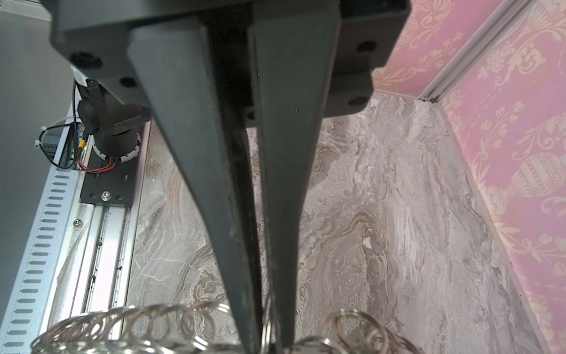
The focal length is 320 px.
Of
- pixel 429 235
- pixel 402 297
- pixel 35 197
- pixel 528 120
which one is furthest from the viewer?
pixel 528 120

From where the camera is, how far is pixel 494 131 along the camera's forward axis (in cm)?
76.5

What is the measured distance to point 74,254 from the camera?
1.324ft

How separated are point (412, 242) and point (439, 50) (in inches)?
19.03

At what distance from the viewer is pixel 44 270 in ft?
1.256

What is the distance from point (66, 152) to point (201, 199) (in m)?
0.502

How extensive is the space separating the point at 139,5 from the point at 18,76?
0.601m

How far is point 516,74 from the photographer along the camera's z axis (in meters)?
0.734

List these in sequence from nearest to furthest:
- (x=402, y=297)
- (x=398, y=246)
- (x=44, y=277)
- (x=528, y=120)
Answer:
(x=44, y=277)
(x=402, y=297)
(x=398, y=246)
(x=528, y=120)

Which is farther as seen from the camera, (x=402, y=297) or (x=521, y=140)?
(x=521, y=140)

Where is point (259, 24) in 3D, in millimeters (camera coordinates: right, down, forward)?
(-6, -33, 75)

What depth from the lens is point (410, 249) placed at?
0.603 metres

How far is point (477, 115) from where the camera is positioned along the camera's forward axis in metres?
0.813

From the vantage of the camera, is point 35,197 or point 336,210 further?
point 336,210

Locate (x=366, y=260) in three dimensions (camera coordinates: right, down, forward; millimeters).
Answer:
(142, 135, 558)

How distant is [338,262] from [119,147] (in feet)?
1.264

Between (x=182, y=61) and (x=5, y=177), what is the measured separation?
0.504 m

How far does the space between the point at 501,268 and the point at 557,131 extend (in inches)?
10.60

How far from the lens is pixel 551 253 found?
0.631 meters

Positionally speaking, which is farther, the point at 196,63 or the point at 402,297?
the point at 402,297

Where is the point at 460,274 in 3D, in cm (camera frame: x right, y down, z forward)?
(33.0, 17.1, 61.5)

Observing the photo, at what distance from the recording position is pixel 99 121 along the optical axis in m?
0.384

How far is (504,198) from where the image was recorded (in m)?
0.727
